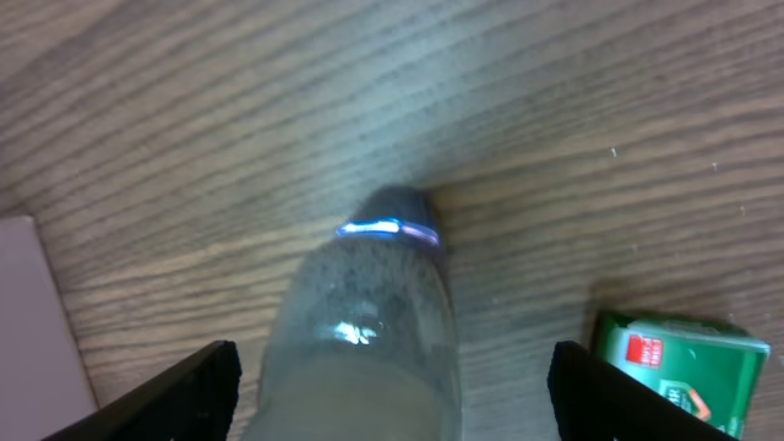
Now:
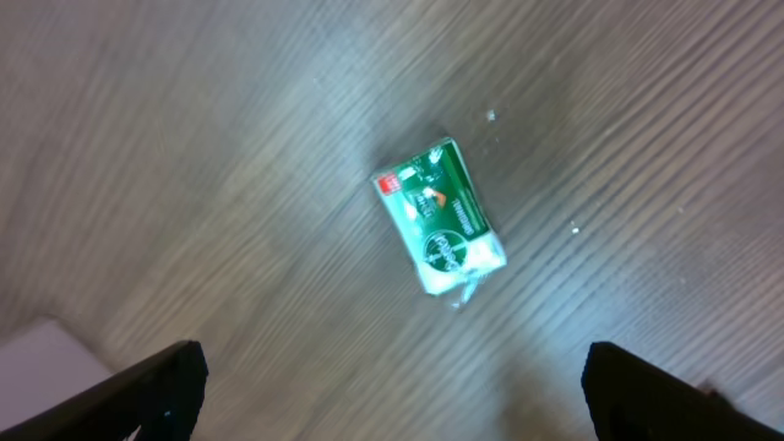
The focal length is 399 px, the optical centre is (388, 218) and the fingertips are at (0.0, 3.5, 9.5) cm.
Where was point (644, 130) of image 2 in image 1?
out of view
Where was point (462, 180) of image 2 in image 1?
[743, 410]
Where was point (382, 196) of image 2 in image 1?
[622, 363]
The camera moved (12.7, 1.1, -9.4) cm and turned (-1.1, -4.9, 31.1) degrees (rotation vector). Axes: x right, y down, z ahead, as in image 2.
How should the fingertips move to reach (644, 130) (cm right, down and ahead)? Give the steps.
Match in image 1: out of view, so can't triangulate
Depth ≈ 25.4 cm
Right of the camera ≈ 16.5 cm
Down from the camera ≈ -5.7 cm
Offset = (right, down, depth) − fingertips = (16.5, -5.7, 25.4) − (0.0, 3.5, 9.5) = (16.5, -9.2, 15.9) cm
Is that point where the fingertips would close? no
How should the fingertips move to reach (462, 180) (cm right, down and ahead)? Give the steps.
Match in image 1: (743, 410)
Lens distortion: small
With the camera's turn undone = (743, 410) rotated by (1.1, 4.9, -31.1) degrees = (859, 180)
Shift in x = 859 − 462 = 397 px
Pixels from centre = 859 − 388 = 471 px
Depth = (focal length × move right − pixels from centre × move ahead) / shift = (399 × 12.7 − 471 × (-9.4)) / 397 = (5067.3 − (-4427.4)) / 397 = 9494.7 / 397 = 23.9 cm
Right of the camera = (x − centre x) × depth / focal length = (462 − 388) × 23.9 / 399 = 4.4 cm
Down from the camera = (y − centre y) × depth / focal length = (180 − 218) × 23.9 / 399 = -2.3 cm
Offset = (right, down, depth) − fingertips = (4.4, -2.3, 23.9) − (0.0, 3.5, 9.5) = (4.4, -5.8, 14.4) cm
Is that point where the fingertips would close? no
